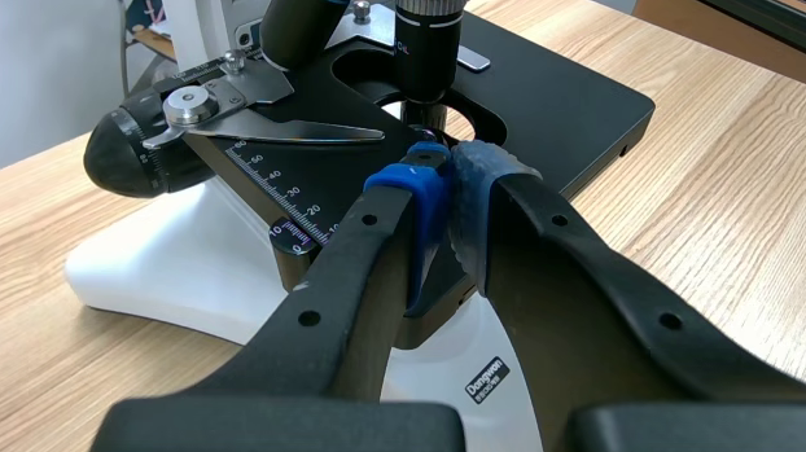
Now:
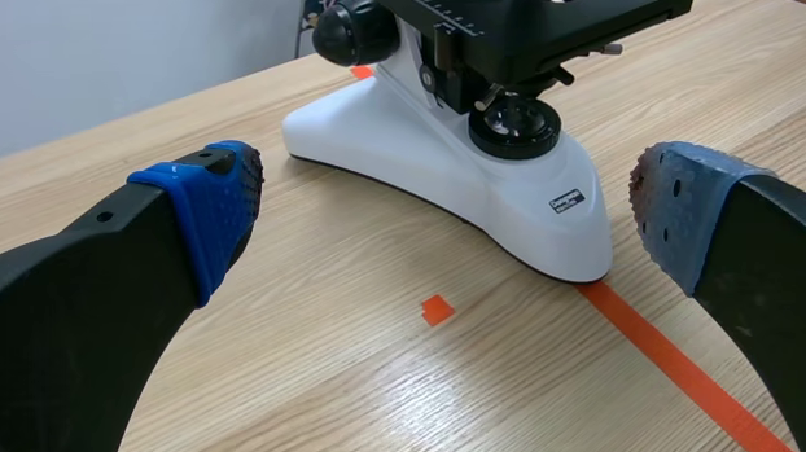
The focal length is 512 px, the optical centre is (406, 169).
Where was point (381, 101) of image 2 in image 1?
[213, 226]
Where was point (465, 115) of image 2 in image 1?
hidden
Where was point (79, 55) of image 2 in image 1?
out of view
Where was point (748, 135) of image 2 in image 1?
[654, 203]
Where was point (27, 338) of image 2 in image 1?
on the gripper
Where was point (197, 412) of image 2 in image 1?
out of view
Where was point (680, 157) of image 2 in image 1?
on the gripper
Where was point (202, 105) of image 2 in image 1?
out of view
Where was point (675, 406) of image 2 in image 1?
out of view
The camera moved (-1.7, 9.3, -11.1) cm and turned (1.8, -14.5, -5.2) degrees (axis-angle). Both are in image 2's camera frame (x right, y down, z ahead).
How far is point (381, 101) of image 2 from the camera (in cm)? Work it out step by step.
In image 1: (213, 226)
Lens distortion: small
Corrected for the turn = (213, 226) rotated by (-1.8, 14.5, 5.2) degrees = (346, 227)
Shift in y = 227 - 101 = 126 px
Pixels from centre = 227 - 169 = 58 px
Depth = (focal length * move down - pixels from centre * move ahead) / shift = (512 * 9.3 - 58 * (-11.1)) / 126 = (4761.6 - (-643.8)) / 126 = 5405.4 / 126 = 42.9 cm
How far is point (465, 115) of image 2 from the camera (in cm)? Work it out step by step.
In image 1: hidden, so can't triangulate
Estimated depth ≈ 37.9 cm
